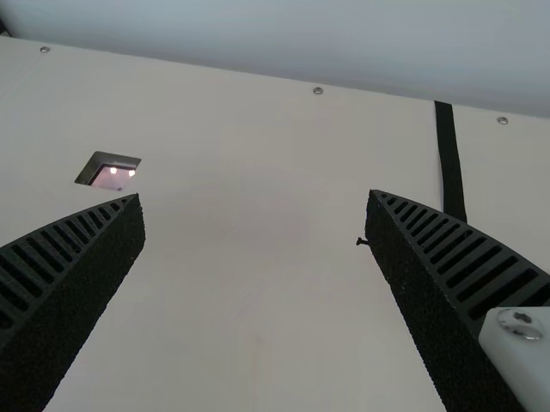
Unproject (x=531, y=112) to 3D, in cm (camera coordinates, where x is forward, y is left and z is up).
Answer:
(50.6, -38.8, 14.1)

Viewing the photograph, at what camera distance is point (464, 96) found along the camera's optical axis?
513mm

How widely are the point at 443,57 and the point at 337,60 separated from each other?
5.87 inches

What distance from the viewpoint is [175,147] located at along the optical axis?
42.3 centimetres

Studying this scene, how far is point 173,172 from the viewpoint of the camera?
401 millimetres

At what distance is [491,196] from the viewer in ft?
1.279

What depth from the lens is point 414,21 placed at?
17.61 inches

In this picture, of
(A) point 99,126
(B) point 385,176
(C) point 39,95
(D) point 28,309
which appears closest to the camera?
(D) point 28,309

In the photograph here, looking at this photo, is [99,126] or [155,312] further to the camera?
[99,126]

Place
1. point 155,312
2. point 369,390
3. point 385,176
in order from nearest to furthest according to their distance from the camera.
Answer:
point 369,390 → point 155,312 → point 385,176

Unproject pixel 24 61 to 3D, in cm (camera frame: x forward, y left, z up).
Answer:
(51.8, 39.0, 22.4)

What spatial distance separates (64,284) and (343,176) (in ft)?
1.160

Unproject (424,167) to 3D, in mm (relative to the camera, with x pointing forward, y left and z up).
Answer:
(413, -182, 46)

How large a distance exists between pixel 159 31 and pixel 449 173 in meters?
0.480

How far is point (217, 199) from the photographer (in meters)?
0.379

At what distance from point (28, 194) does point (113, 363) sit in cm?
22.5

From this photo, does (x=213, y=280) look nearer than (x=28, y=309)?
No

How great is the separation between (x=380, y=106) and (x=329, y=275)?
0.271 metres

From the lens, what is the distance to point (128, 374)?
0.908ft

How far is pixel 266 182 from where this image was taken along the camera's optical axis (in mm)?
395

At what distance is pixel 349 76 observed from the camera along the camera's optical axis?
0.526 m

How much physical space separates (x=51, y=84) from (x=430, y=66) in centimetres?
55.6

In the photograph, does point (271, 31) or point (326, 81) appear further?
point (326, 81)
